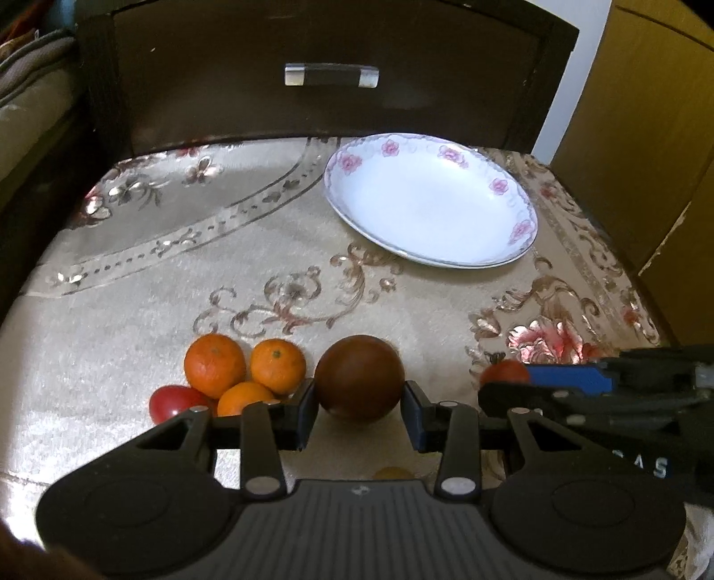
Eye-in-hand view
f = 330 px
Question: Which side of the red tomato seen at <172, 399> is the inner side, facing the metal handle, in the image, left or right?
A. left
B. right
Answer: B. right

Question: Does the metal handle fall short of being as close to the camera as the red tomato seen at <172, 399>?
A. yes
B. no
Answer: A. yes

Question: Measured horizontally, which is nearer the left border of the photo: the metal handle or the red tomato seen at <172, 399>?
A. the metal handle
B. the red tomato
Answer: B. the red tomato

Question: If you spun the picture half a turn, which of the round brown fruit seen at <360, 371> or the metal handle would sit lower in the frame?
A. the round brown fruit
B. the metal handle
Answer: B. the metal handle

